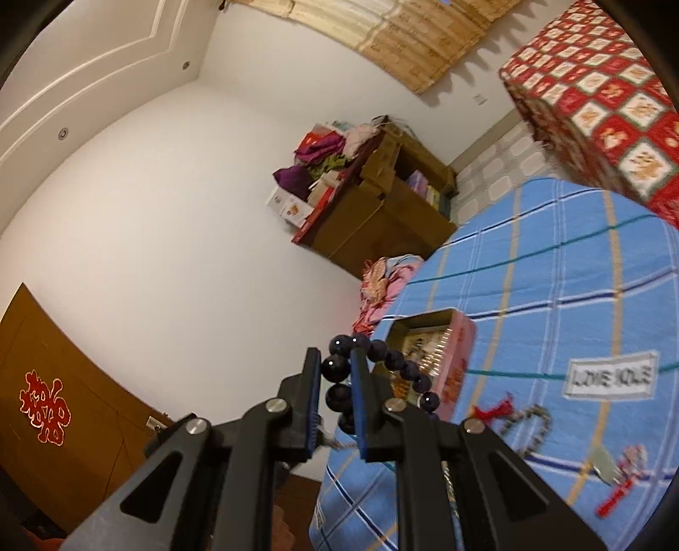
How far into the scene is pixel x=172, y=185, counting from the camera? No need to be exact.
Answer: 130 cm
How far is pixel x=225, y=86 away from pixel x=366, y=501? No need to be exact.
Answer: 299 cm
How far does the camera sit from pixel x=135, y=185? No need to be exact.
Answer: 117 cm
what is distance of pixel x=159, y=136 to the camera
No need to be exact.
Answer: 136 cm
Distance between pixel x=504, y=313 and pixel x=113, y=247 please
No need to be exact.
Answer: 159 cm
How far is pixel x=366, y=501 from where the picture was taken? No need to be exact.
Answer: 26 cm
